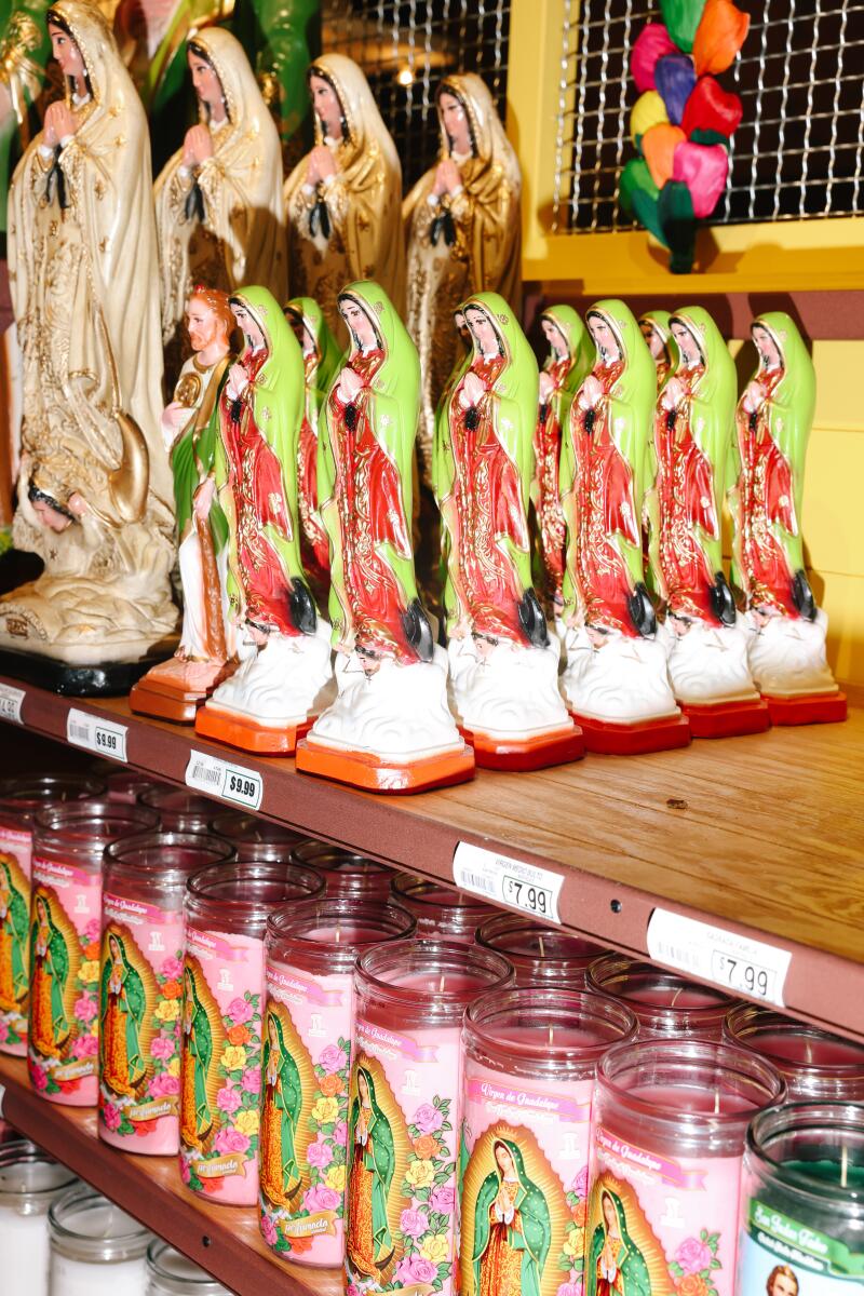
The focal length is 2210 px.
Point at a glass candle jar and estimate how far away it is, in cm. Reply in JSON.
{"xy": [312, 1068], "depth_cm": 102.7}
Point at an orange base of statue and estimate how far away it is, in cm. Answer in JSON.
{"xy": [385, 769], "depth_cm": 102.1}
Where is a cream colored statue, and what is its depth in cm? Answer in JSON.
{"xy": [461, 235], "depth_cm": 136.2}
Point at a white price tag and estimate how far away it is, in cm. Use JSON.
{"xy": [719, 955], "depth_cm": 84.7}
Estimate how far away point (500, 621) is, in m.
1.08
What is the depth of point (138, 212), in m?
1.26
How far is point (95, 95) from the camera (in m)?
1.26
